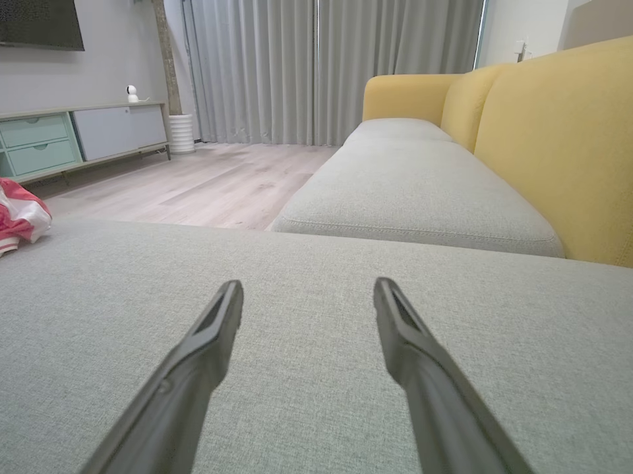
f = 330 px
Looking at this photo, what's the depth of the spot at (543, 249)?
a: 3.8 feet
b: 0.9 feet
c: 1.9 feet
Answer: c: 1.9 feet
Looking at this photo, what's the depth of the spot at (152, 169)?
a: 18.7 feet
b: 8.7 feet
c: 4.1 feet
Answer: b: 8.7 feet
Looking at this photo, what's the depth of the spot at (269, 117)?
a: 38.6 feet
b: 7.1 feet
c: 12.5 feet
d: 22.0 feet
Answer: c: 12.5 feet
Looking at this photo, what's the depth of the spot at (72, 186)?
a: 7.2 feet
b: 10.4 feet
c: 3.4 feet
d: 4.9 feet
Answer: a: 7.2 feet
